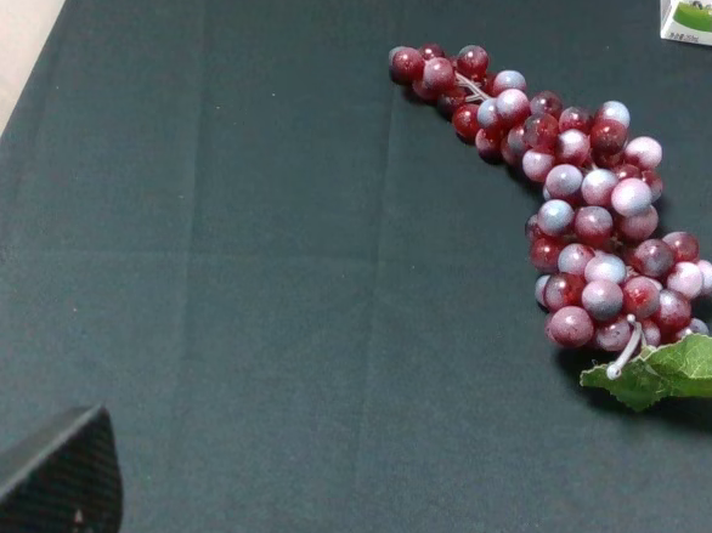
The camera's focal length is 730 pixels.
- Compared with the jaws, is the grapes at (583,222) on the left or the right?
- right
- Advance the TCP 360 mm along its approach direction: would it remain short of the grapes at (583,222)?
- no
